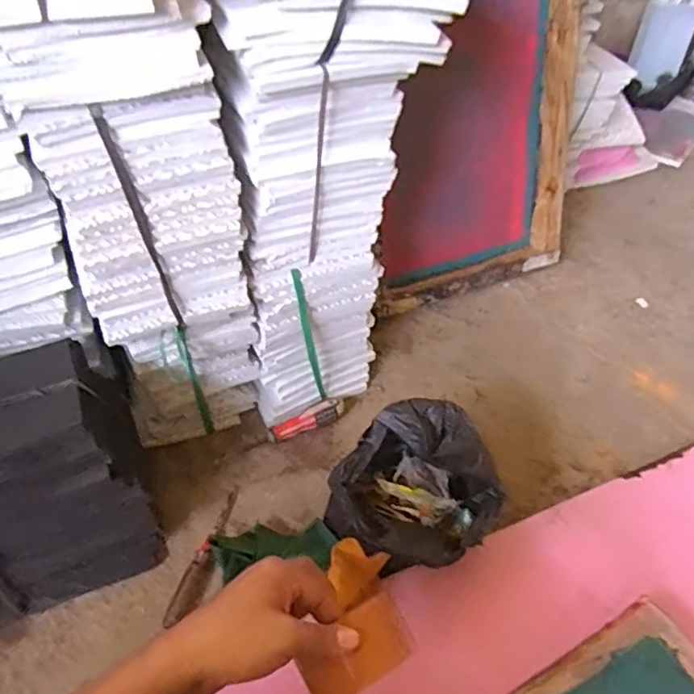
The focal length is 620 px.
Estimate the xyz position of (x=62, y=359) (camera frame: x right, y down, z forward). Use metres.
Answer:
(-0.288, 0.013, 0.626)

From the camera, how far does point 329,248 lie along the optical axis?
0.700 m

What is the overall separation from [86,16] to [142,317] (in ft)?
0.934

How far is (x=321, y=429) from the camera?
823 millimetres

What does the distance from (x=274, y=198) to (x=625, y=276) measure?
27.68 inches

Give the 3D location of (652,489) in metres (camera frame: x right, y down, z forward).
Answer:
(0.373, 0.174, 0.755)

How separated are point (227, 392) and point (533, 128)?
0.601 metres

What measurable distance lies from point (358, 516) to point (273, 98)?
40.4 cm

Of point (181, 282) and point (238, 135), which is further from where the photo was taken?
point (181, 282)

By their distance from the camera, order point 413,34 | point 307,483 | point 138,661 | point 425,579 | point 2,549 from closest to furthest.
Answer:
1. point 138,661
2. point 413,34
3. point 2,549
4. point 425,579
5. point 307,483

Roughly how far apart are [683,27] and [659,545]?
40.71 inches

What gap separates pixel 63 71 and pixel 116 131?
60 mm

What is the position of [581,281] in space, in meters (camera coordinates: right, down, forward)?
(0.394, -0.110, 1.038)

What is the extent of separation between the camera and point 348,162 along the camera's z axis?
62.5cm

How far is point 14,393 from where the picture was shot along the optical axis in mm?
596

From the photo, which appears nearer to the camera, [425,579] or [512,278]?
[425,579]

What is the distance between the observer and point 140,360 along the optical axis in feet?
2.244

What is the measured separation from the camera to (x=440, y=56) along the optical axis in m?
0.560

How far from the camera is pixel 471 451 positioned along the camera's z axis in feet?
2.136

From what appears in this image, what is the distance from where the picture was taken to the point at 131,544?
0.680 m

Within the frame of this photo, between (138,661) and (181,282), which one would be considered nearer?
(138,661)

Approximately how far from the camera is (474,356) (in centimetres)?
93.5

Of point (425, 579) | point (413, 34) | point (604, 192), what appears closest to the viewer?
point (413, 34)
